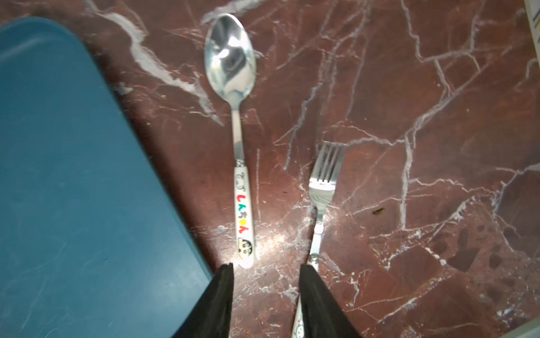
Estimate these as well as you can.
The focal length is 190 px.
the blue tray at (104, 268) lateral offset from the jaws: Left by 5.4 inches
L/R offset from the gripper to the matching fork: Right by 2.1 inches
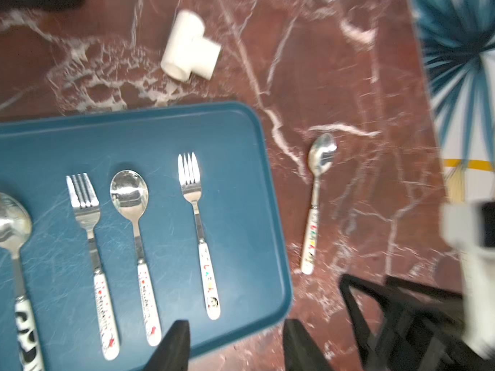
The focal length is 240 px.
the blue tray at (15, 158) lateral offset from the jaws: Left by 8.8 inches
L/R offset from the gripper to the fork at (82, 194): Left by 6.4 inches
